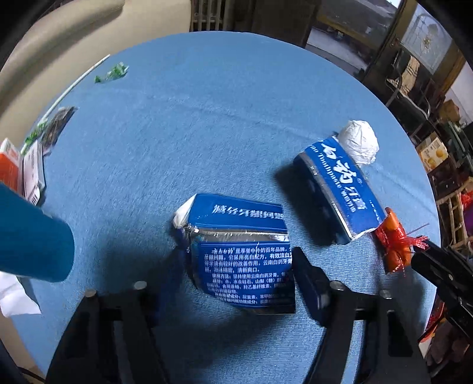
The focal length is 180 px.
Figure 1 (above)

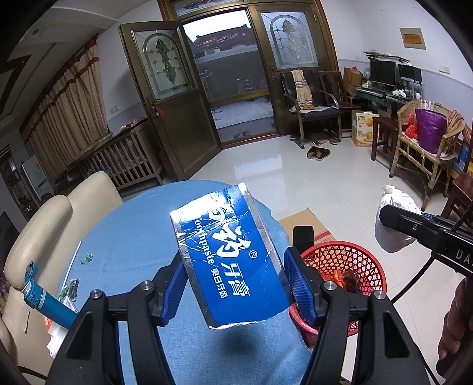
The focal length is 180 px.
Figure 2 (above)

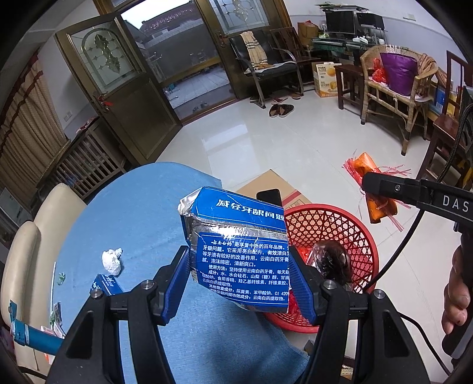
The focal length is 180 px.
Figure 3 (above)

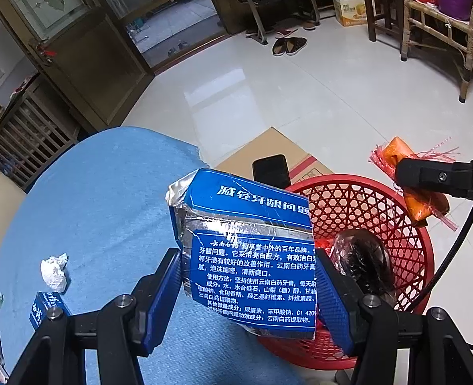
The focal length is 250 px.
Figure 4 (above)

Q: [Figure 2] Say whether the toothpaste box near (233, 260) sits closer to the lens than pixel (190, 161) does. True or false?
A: True
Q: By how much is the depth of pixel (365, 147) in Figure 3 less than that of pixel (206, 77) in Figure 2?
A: 43.7 inches
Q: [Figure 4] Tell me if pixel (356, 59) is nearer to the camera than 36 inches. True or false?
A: False
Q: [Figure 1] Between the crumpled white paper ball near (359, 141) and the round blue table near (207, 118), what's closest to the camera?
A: The crumpled white paper ball
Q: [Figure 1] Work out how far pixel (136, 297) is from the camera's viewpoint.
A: 2.5 inches
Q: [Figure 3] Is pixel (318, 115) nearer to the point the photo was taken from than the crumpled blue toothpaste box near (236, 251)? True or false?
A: False
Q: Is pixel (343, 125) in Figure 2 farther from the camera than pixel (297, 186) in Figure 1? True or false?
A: True
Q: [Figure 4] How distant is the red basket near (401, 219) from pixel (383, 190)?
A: 1.9 inches
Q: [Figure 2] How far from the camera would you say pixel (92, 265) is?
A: 20.0 inches
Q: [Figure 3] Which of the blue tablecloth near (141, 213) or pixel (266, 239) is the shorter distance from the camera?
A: Pixel (266, 239)
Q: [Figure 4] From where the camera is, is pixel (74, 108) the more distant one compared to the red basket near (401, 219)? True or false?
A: True
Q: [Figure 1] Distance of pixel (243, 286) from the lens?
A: 3.9 inches
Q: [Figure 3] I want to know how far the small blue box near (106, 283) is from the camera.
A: 11.8 inches
